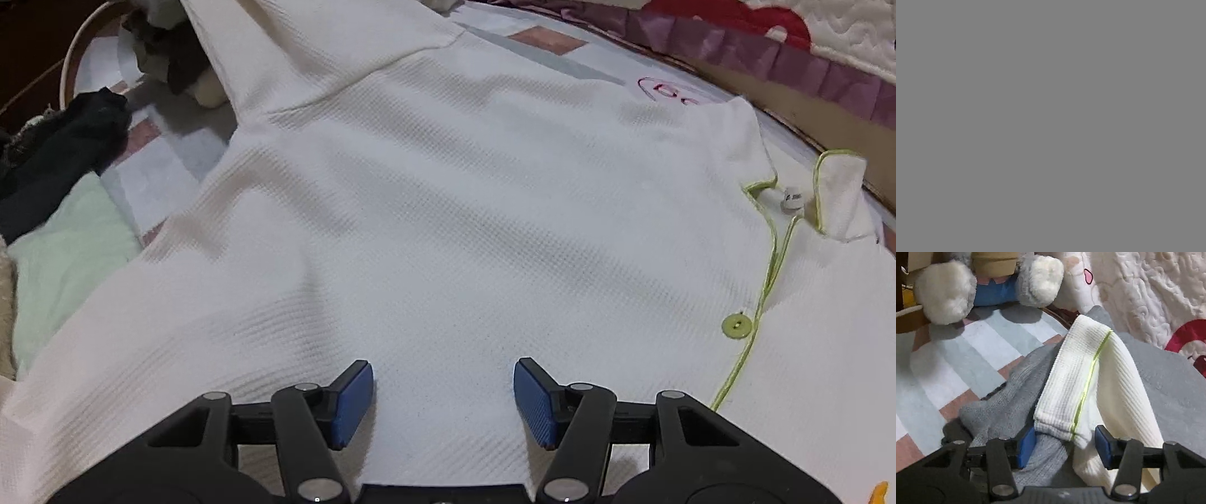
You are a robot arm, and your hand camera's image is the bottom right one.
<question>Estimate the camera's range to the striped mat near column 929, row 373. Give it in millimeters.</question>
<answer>Looks like 319 mm.</answer>
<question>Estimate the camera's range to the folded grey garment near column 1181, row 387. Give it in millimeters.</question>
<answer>Looks like 253 mm.</answer>
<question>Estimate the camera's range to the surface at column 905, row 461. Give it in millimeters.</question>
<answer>Looks like 224 mm.</answer>
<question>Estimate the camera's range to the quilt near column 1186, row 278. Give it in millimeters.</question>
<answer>Looks like 332 mm.</answer>
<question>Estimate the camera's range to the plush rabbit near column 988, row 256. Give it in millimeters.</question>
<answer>Looks like 308 mm.</answer>
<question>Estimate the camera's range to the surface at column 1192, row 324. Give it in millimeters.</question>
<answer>Looks like 369 mm.</answer>
